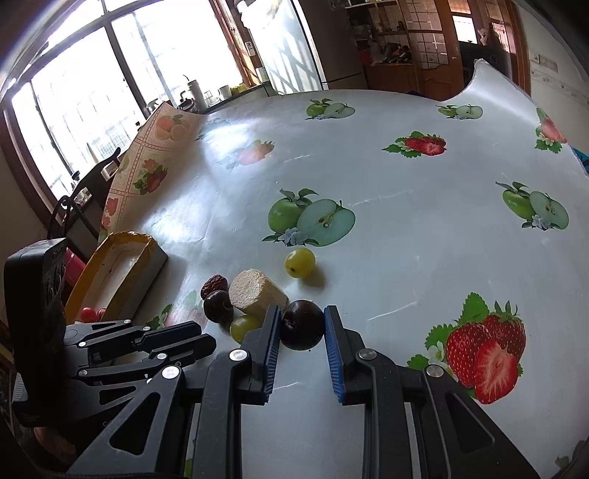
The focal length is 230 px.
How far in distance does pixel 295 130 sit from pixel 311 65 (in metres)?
1.25

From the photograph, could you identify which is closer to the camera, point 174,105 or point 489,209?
point 489,209

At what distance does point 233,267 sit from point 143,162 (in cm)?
40.9

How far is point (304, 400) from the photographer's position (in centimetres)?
12.0

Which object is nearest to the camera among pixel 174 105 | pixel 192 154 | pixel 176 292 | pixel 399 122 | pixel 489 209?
pixel 489 209

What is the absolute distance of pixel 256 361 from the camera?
7.5cm

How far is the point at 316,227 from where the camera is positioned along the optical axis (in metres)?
0.22

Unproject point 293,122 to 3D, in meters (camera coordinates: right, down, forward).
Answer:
(-0.012, -0.232, 0.356)

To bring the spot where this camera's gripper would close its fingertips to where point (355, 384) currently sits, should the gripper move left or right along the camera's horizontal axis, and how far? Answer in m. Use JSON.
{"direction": "right", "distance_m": 0.018}

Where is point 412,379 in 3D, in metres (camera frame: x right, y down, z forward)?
(0.040, 0.045, 0.065)

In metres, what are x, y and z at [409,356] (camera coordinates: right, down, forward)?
(0.066, 0.062, 0.116)

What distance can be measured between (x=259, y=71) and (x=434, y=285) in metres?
1.91

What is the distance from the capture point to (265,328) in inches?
3.78

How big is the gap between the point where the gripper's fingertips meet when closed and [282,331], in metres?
0.02

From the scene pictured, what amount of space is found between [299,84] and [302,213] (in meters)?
1.54

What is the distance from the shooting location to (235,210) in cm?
26.6

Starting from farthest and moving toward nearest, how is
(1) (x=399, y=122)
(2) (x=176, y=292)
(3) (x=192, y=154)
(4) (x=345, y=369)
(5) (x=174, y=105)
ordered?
(5) (x=174, y=105) > (3) (x=192, y=154) > (1) (x=399, y=122) > (2) (x=176, y=292) > (4) (x=345, y=369)

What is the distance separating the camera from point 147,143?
1.288ft

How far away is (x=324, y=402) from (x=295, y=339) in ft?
0.16

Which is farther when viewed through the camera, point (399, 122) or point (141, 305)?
point (399, 122)

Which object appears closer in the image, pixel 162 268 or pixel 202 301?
pixel 202 301

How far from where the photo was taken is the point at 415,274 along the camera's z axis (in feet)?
0.50

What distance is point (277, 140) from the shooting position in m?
0.33

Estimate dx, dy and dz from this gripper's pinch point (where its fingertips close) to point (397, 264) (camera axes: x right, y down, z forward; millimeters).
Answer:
(74, -28, 34)

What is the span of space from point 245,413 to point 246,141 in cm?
38.4

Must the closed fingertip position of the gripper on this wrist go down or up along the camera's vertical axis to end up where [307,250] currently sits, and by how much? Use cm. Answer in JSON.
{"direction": "up", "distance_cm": 3.9}

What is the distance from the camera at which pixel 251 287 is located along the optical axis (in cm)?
16.7
